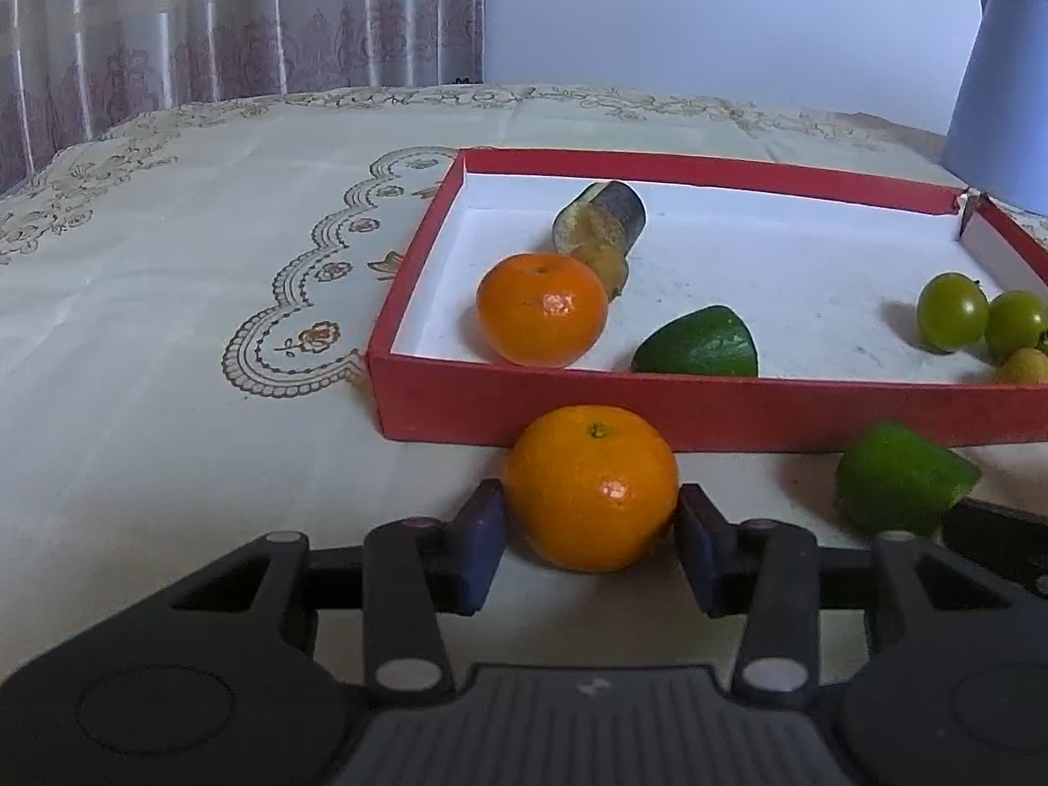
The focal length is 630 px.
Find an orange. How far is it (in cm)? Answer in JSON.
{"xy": [589, 476], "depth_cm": 13.0}
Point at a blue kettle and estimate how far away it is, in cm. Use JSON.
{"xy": [1022, 139], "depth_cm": 43.4}
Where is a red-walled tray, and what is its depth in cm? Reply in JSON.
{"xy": [822, 260], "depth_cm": 30.5}
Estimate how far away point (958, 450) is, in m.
0.195
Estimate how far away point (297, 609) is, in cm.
7.8
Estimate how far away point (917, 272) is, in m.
0.307
